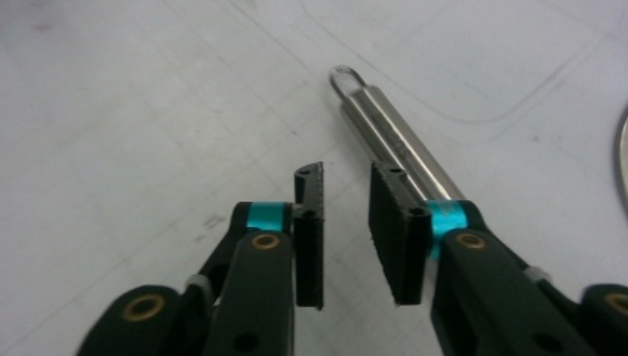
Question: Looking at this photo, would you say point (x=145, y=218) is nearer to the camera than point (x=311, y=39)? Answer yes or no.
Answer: Yes.

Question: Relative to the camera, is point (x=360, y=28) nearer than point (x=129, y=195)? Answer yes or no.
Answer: No.

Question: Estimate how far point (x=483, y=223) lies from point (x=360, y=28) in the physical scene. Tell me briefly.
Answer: Estimated: 0.143 m.

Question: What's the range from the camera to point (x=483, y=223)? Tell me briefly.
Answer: Depth: 0.076 m.

